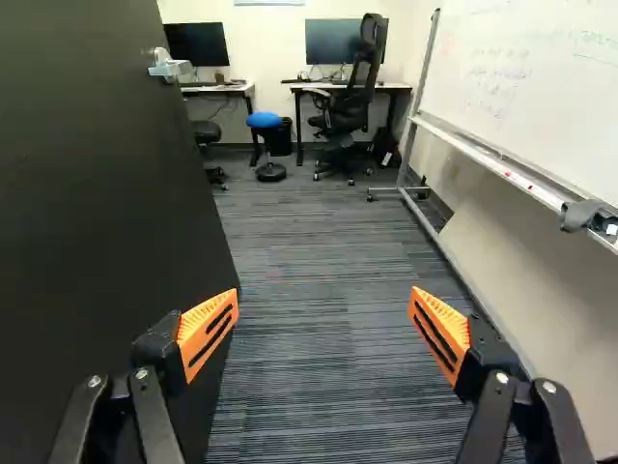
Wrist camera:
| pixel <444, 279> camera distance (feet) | 4 |
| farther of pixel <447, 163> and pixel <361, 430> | pixel <447, 163> |
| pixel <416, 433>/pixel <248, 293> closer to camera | pixel <416, 433> |
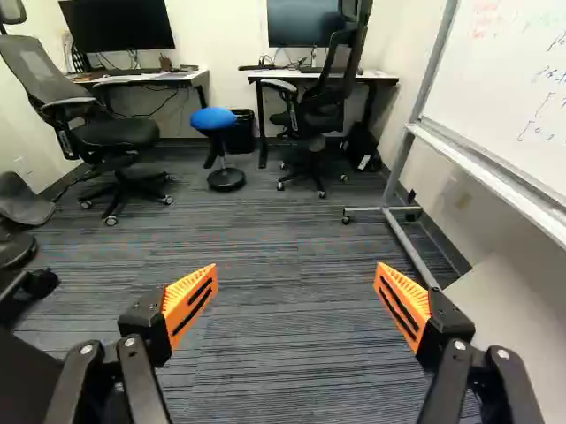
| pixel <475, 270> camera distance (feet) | 3 |
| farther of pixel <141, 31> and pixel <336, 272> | pixel <141, 31> |
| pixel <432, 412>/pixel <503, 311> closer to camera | pixel <432, 412> |
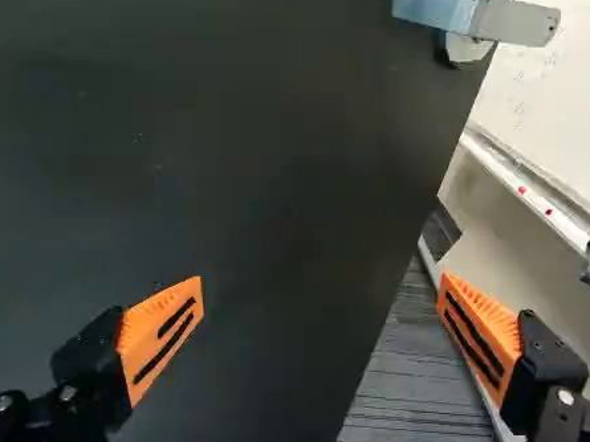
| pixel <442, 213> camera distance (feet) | 6 |
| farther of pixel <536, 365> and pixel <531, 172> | pixel <531, 172> |
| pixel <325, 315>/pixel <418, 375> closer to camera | pixel <325, 315> |
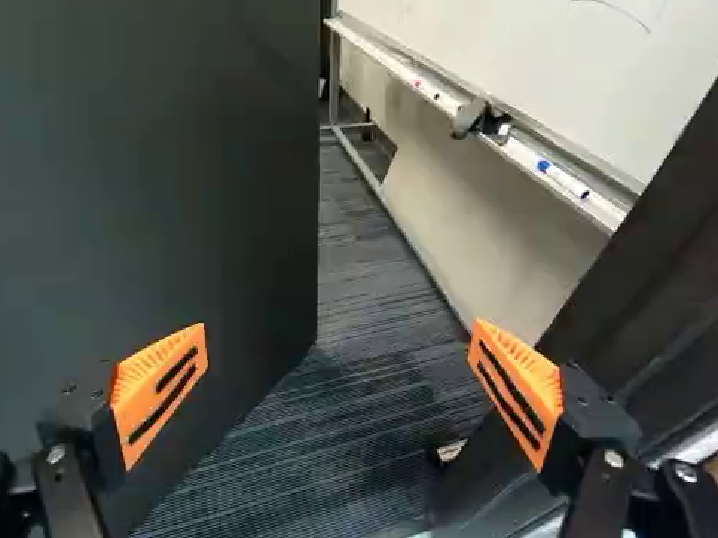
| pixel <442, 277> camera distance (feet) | 4 |
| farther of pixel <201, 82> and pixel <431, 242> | pixel <431, 242> |
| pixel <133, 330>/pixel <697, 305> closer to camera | pixel <697, 305> |
